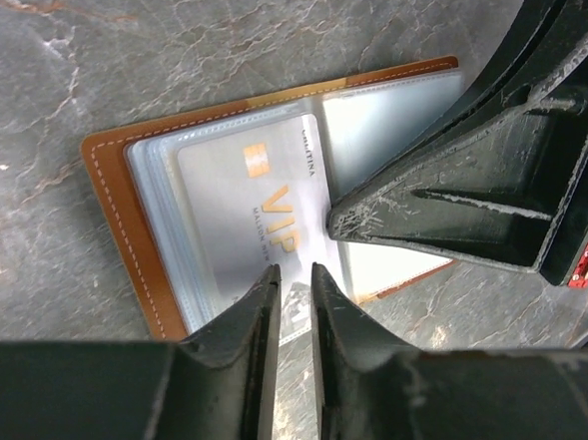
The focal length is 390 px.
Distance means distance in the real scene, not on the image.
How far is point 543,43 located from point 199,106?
0.386 feet

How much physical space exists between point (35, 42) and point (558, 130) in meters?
0.169

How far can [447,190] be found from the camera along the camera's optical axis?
0.146m

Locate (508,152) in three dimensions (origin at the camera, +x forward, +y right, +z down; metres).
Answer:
(0.139, 0.077, -0.024)

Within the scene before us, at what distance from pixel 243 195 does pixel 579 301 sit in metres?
0.323

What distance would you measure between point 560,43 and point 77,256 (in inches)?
6.66

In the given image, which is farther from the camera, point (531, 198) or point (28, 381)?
point (531, 198)

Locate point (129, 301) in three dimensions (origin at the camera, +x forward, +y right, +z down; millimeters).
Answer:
(141, -60, 30)

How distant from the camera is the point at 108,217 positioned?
5.10 inches

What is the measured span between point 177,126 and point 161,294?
0.197 ft

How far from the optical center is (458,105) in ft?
0.494

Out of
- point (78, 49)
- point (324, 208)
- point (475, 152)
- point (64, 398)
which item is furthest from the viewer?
point (324, 208)

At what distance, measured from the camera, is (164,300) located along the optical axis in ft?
0.466

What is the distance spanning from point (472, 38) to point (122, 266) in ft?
0.646

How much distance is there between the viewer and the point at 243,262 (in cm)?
14.7

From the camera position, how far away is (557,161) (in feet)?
0.440

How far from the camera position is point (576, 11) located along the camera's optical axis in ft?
0.388

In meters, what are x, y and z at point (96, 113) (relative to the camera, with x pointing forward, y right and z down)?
(0.125, -0.063, -0.034)

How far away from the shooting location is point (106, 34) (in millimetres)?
122

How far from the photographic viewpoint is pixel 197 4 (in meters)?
0.133

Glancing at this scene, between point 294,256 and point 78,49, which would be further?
point 294,256

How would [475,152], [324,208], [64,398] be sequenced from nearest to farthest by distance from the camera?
[64,398] → [475,152] → [324,208]

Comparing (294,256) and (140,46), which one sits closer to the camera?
(140,46)
